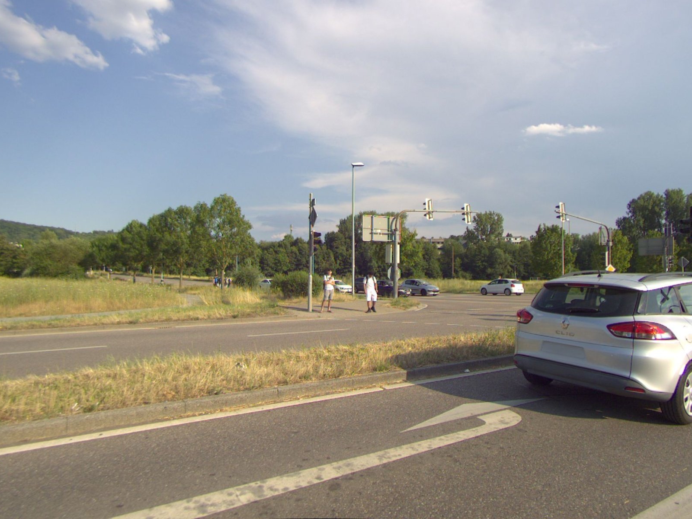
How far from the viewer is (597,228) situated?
36.0m

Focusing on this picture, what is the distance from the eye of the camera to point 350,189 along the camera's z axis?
81.4 feet

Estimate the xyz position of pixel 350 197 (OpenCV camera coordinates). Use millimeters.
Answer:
(221, -3438, 24856)

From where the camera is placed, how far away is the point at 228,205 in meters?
37.3

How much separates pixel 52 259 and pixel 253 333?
78.3 metres

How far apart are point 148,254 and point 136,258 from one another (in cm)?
853

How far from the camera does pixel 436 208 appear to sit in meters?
28.4

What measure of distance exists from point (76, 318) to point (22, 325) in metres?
1.28

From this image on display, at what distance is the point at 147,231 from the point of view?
45.0m

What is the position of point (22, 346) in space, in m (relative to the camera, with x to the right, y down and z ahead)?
(-6.41, 1.65, 8.11)

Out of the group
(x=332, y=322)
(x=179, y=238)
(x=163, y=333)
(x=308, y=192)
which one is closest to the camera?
(x=163, y=333)

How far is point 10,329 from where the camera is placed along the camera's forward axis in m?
10.3

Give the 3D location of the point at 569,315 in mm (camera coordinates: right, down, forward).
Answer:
(2249, 537, 4409)

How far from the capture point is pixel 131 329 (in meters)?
10.9

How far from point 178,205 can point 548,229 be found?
4918 centimetres

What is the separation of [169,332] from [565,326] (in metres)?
8.83

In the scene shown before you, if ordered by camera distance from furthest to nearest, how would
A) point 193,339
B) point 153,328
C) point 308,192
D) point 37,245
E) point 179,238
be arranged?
point 37,245 → point 179,238 → point 308,192 → point 153,328 → point 193,339

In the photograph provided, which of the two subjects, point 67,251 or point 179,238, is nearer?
point 179,238

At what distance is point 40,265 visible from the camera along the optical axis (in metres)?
70.8

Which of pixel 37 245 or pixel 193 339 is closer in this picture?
pixel 193 339

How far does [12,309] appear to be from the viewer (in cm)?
1614

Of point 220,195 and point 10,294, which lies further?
point 220,195

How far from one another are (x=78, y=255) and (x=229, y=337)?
265 feet
